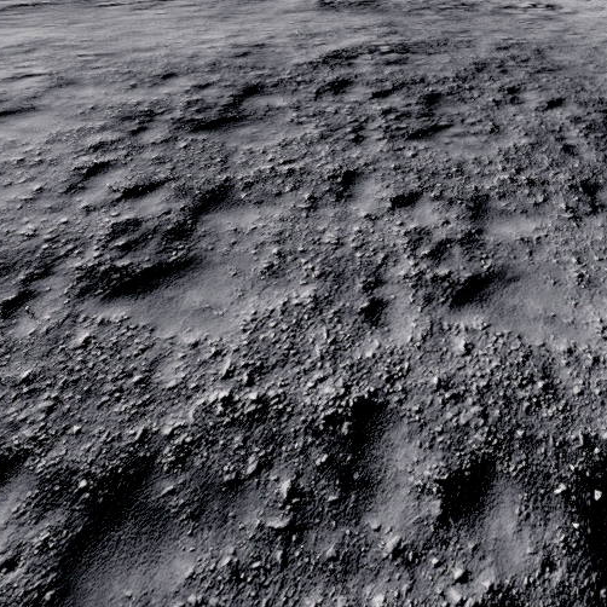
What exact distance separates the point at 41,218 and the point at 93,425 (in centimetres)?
347

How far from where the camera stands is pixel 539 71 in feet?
31.5

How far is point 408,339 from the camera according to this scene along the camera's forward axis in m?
4.28

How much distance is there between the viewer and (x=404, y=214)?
5689 millimetres

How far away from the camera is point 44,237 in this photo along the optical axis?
545cm

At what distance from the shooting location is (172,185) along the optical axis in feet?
20.3

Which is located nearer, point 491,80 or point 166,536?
point 166,536

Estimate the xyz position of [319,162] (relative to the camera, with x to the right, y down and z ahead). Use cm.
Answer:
(30, -247, 661)

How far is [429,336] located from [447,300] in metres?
0.63

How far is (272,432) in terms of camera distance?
12.1ft

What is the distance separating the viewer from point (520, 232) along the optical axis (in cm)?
541

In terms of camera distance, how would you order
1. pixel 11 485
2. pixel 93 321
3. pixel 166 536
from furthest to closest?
pixel 93 321
pixel 11 485
pixel 166 536

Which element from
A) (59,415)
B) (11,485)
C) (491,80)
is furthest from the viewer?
(491,80)

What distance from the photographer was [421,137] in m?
7.23

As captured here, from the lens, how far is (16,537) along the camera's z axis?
3.31 metres

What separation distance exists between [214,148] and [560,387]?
6387 millimetres

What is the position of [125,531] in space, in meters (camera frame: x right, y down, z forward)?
(-1.38, 1.78, 3.30)

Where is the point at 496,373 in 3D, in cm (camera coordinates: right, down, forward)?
(205, 73, 399)

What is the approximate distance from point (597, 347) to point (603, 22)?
17.6 metres

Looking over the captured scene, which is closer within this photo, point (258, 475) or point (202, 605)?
point (202, 605)

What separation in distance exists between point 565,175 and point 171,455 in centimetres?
736

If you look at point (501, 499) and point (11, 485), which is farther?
point (11, 485)

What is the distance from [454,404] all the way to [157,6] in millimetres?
16962
